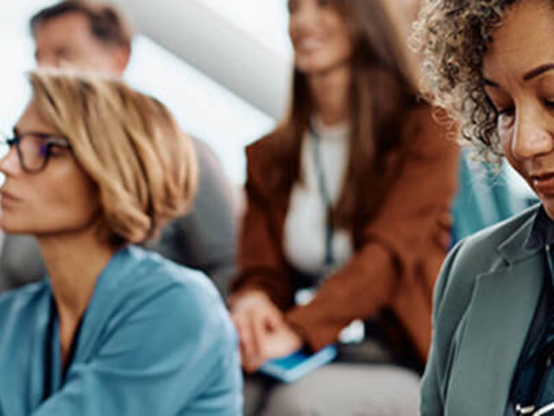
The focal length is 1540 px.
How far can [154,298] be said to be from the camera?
7.45 ft

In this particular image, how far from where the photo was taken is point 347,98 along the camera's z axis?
294cm

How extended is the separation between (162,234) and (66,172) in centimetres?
87

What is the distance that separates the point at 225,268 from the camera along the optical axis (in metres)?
3.26

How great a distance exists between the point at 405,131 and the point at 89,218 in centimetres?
76

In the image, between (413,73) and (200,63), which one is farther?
(200,63)

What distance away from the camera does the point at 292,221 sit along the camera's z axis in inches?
118

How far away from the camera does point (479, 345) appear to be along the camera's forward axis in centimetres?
151

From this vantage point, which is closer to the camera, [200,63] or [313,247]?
[313,247]

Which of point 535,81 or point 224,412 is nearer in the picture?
point 535,81

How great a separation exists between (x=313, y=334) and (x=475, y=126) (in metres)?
1.14

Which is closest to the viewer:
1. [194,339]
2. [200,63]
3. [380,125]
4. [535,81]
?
[535,81]

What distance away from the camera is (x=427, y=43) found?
1683 mm

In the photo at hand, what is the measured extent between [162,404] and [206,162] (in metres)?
1.21

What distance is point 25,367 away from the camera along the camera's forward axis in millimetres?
2307

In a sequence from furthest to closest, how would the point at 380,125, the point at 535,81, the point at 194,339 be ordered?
the point at 380,125
the point at 194,339
the point at 535,81

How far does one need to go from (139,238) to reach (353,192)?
63 centimetres

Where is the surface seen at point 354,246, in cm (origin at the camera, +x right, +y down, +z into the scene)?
(15, 7, 291)

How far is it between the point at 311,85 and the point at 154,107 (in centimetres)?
63

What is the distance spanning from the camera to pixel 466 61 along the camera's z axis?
1605mm

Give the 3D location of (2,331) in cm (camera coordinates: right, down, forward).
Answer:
(-42, 19, 235)

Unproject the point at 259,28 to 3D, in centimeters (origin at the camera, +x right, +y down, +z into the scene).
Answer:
(-6, -60, 517)

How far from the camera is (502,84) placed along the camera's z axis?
1499mm
